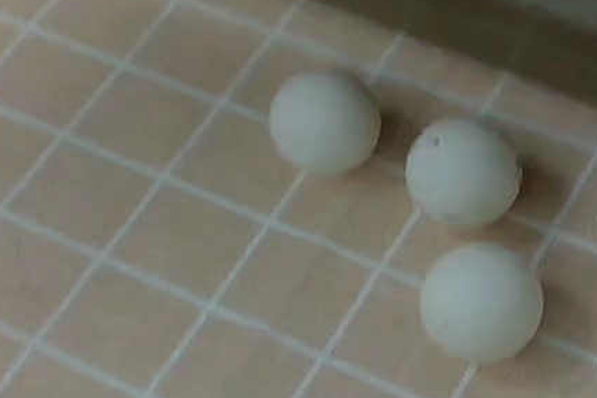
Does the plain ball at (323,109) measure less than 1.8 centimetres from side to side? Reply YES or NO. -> NO
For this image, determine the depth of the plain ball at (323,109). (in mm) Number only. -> 437
